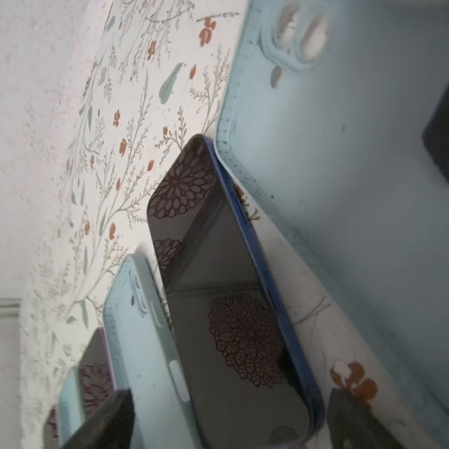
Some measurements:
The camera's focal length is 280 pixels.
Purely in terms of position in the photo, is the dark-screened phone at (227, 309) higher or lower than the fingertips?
Higher.
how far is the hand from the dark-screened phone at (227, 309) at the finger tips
Around 0.043 m.
